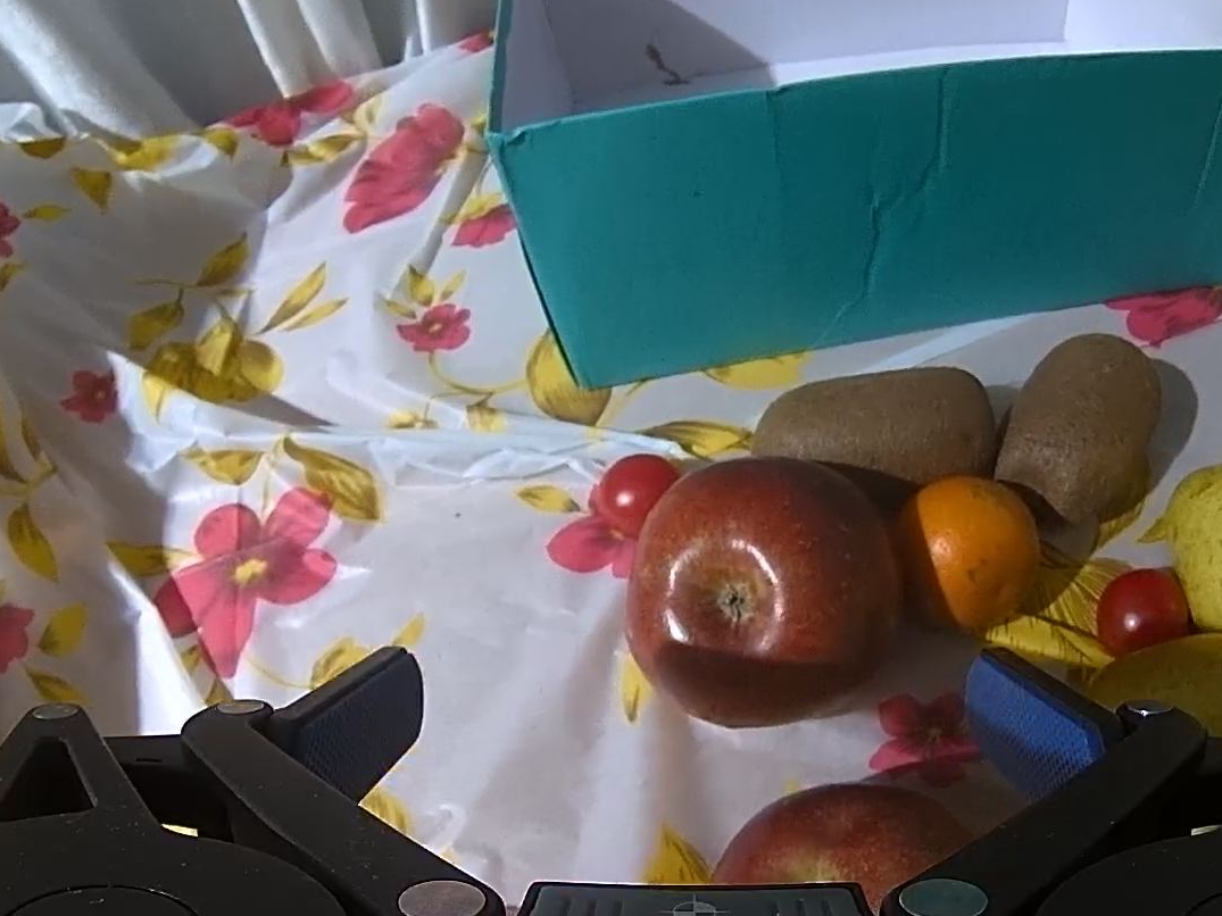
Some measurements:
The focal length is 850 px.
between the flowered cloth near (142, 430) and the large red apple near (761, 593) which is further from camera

The flowered cloth

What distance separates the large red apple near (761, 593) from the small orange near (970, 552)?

0.058 m

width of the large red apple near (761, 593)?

0.064 m

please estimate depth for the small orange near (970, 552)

0.207 m

